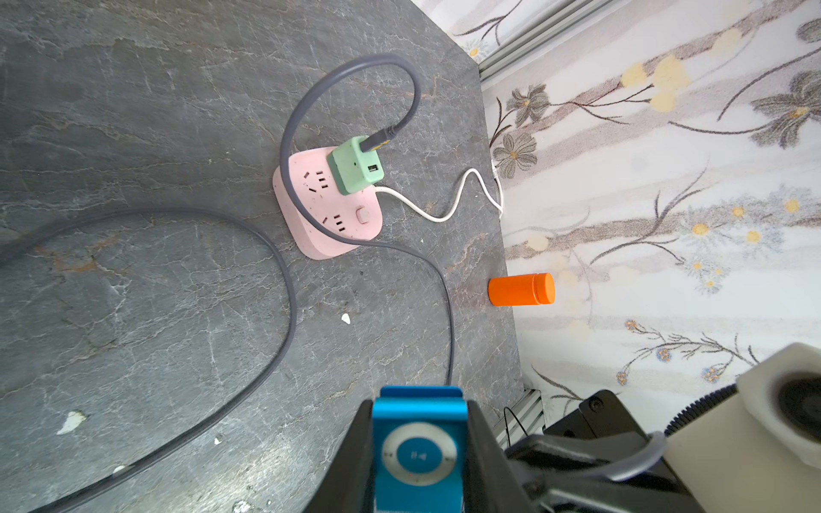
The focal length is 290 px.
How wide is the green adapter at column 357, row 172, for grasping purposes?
49mm
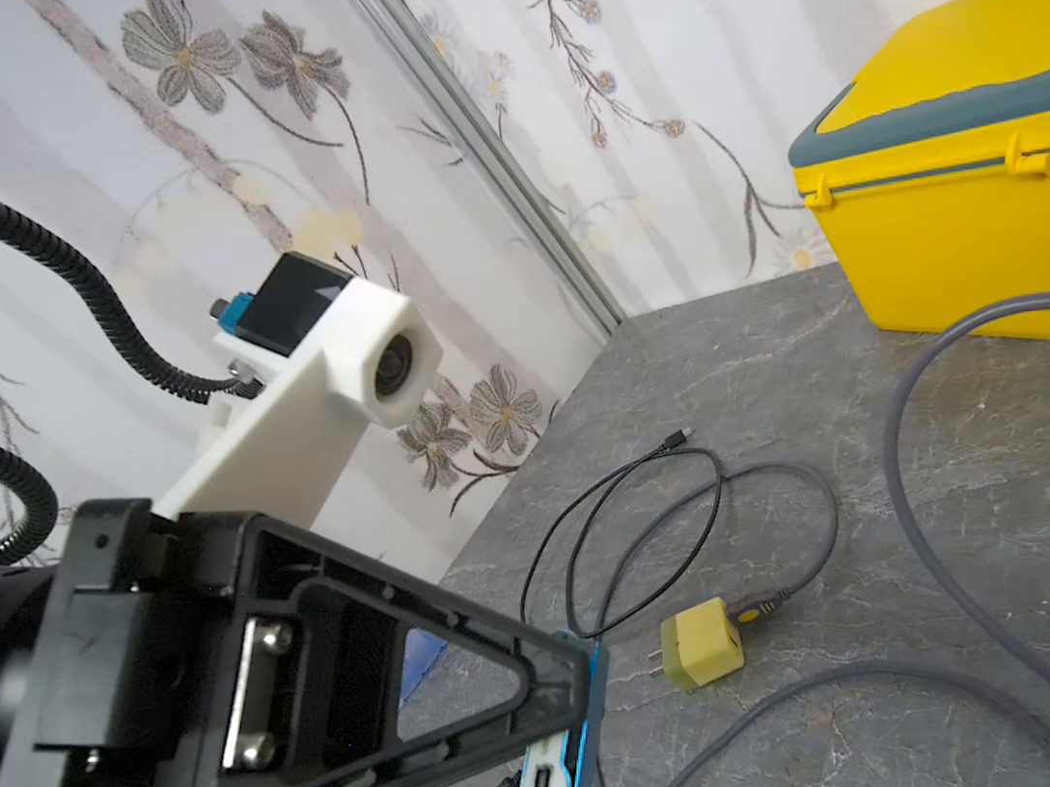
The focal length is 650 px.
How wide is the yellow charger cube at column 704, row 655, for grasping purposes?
48mm
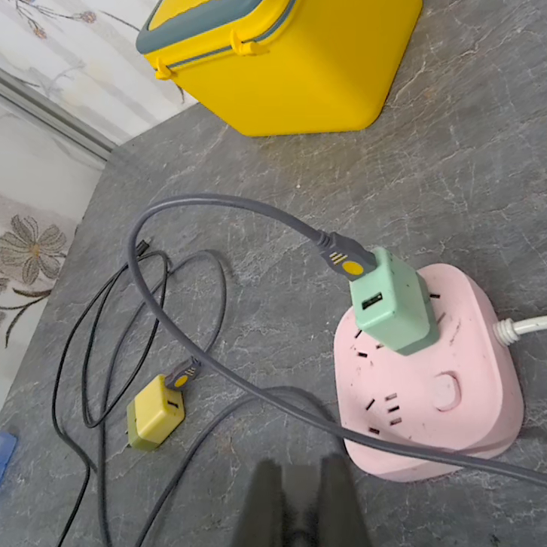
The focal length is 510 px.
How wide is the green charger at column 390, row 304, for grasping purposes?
53mm
